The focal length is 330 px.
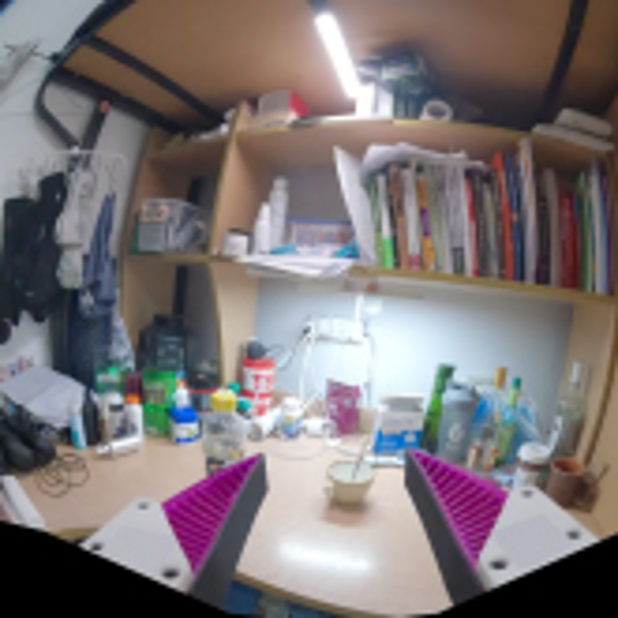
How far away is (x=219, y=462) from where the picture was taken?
17.62 inches

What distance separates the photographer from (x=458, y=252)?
2.197 feet

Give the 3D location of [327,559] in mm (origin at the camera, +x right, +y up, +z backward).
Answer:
(20, -380, -389)

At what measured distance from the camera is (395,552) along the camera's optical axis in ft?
1.329

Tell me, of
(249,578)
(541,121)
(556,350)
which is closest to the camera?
(249,578)

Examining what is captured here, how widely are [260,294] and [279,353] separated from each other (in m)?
0.238

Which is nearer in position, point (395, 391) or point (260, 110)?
point (260, 110)

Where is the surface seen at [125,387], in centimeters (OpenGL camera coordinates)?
(-51.9, -21.0, -79.3)

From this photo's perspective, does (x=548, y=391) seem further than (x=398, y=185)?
Yes

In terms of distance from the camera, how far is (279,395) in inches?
42.21

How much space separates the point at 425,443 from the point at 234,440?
1.924 feet

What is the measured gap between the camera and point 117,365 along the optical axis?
2.764 ft

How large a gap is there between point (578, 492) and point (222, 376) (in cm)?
104.4

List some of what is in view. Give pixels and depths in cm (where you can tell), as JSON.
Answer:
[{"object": "small cup", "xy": [353, 481], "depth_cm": 59.6}, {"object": "tabletop", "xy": [335, 556], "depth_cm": 39.9}, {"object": "strip light", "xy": [338, 54], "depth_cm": 57.2}, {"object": "white wall", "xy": [24, 136]}]

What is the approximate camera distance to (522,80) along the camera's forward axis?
20.59 inches

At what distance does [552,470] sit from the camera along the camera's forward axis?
19.98 inches

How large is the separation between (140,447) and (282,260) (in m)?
0.566

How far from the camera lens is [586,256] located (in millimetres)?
547
